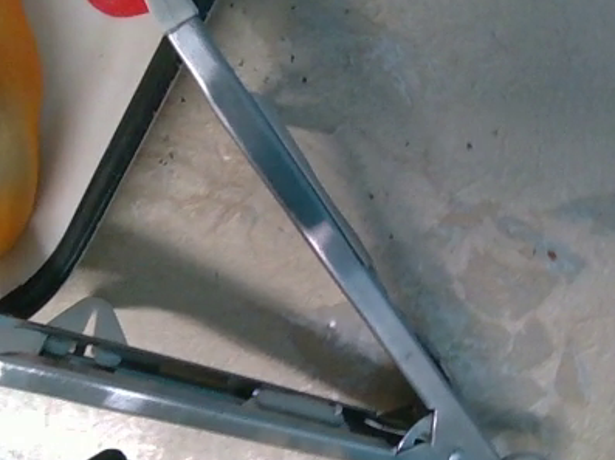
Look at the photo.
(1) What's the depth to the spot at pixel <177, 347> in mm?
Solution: approx. 175 millimetres
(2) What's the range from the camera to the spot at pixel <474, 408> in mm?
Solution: approx. 183 millimetres
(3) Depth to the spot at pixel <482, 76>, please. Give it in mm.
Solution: approx. 169 millimetres
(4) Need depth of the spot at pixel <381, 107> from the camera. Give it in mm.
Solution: approx. 169 millimetres
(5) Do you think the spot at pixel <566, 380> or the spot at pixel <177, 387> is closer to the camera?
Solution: the spot at pixel <177, 387>
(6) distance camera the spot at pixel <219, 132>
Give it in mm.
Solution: approx. 167 millimetres
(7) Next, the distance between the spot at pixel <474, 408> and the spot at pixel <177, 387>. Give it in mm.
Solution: approx. 93 millimetres
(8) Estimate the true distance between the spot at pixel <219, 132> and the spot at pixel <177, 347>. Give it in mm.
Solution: approx. 61 millimetres
